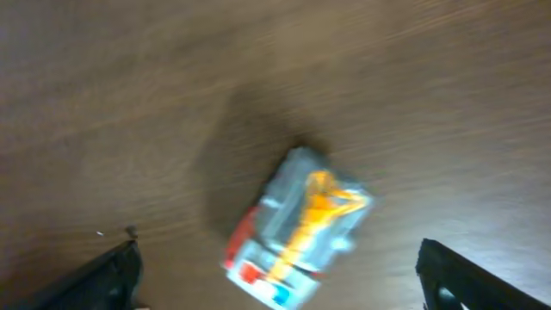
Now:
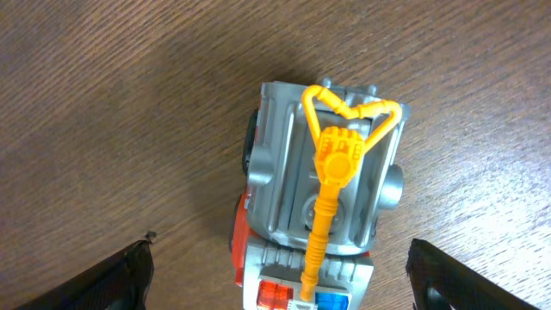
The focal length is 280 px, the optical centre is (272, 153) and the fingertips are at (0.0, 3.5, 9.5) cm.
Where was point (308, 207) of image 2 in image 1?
[290, 232]
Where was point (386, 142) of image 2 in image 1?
[353, 215]
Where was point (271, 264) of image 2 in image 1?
[255, 255]
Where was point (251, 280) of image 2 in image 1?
[239, 260]
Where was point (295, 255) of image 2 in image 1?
[272, 255]
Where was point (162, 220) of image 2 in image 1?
[182, 208]
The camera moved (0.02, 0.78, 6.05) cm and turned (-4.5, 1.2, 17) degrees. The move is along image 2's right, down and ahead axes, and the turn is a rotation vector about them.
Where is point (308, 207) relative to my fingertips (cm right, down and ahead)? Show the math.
Match in image 1: (290, 232)
Lens distortion: small
With the camera's turn undone = (290, 232) rotated by (4.5, -1.2, -17) degrees = (303, 201)
Shift in y = 201 - 207 = -6 px, too small to triangulate
Depth by eye ≈ 9.9 cm
Right of the camera = (x - centre x) × depth / focal length = (308 - 272) × 9.9 / 280 = 1.3 cm
Down from the camera = (y - centre y) × depth / focal length = (207 - 153) × 9.9 / 280 = 1.9 cm
Offset = (right, down, depth) - fingertips = (1.3, 1.9, 9.9) - (0.0, 3.5, 9.5) = (1.3, -1.6, 0.4) cm
Would the fingertips close on that exact spot? maybe
